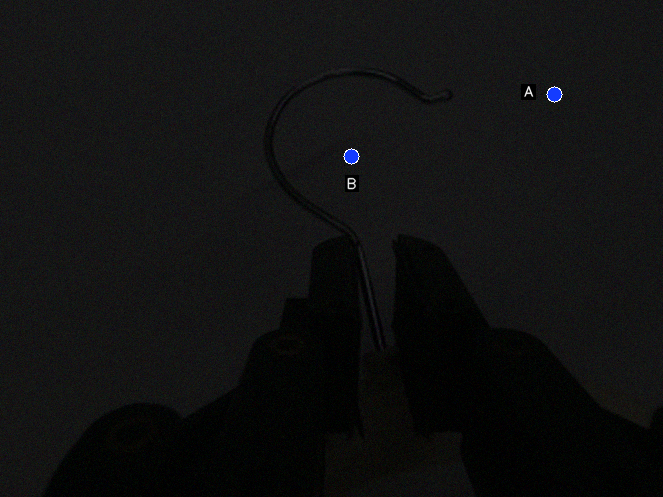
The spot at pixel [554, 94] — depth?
19.2 centimetres.

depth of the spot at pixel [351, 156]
15.8 centimetres.

